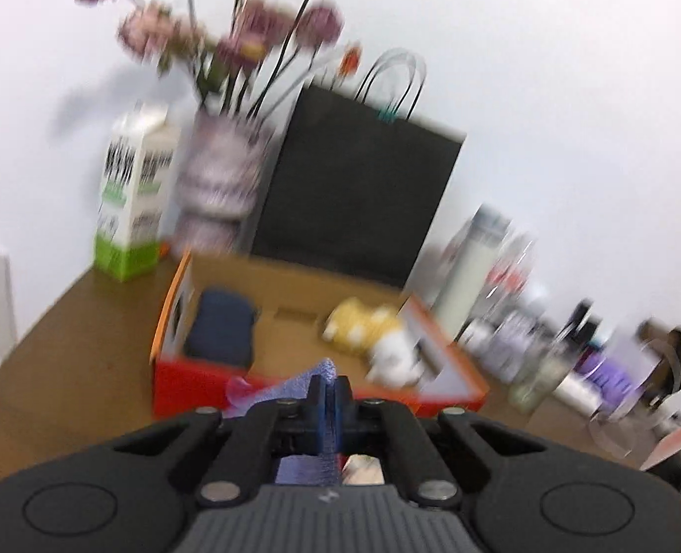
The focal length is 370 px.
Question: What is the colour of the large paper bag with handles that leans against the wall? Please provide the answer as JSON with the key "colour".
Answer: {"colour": "black"}

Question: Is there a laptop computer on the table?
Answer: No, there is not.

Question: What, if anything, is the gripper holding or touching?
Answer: A purple cloth-like item.

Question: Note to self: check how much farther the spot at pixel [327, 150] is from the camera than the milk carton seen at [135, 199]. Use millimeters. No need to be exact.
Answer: 111

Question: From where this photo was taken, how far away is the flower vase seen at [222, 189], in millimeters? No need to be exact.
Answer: 496

